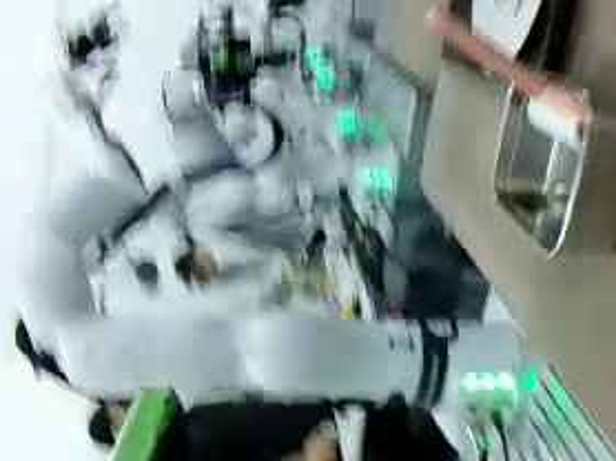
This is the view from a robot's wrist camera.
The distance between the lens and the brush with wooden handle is 0.60 meters.
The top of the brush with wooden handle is 0.15 meters above the work surface.
